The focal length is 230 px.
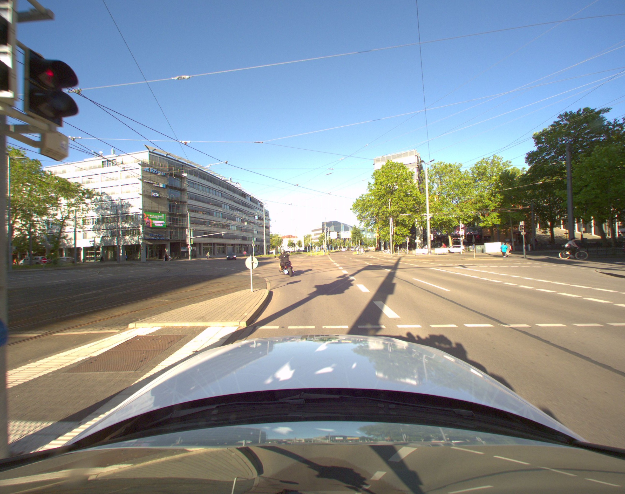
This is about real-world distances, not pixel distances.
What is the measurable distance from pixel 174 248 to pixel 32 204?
26.8 m

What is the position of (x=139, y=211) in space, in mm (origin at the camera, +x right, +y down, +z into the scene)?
(-39392, -7471, 51924)

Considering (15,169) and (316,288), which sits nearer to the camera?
(15,169)

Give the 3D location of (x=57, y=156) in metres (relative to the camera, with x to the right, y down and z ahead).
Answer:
(-2.31, -0.79, 2.08)

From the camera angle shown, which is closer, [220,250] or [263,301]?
[263,301]

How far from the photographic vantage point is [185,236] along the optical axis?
197ft

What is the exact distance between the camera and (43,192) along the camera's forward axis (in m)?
36.4

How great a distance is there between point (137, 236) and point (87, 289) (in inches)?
2017

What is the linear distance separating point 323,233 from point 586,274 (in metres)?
61.7

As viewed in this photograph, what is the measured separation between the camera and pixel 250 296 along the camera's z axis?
7020 millimetres

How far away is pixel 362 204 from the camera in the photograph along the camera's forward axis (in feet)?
170

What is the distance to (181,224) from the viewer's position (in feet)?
198

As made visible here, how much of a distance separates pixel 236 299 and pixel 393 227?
51230 mm

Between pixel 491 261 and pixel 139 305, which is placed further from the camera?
pixel 491 261

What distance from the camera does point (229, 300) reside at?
6.53 meters

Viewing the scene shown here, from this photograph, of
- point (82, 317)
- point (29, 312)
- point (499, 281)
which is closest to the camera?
point (82, 317)

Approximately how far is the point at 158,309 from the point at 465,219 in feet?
189

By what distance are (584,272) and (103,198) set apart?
77.5 metres

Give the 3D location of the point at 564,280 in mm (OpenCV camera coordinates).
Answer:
(10275, 1433, 9697)

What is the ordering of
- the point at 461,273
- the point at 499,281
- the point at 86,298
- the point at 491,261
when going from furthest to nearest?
the point at 491,261, the point at 461,273, the point at 499,281, the point at 86,298

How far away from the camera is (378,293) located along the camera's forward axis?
7771 mm

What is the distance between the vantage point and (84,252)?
185ft

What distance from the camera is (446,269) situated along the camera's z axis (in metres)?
14.6
